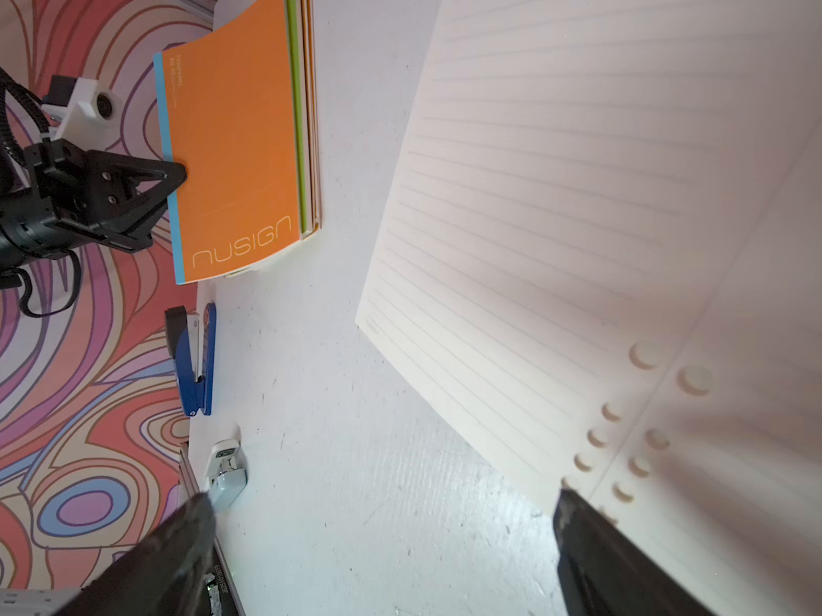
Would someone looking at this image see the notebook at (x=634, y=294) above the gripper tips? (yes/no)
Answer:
Yes.
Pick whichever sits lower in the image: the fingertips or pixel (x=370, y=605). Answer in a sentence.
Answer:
Pixel (x=370, y=605) is lower in the image.
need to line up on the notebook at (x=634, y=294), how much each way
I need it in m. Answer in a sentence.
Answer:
Lining the jaws up with the notebook at (x=634, y=294) requires a translation of 0.08 m to the right and 0.04 m up.
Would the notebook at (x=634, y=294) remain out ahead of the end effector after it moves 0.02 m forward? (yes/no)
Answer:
Yes.
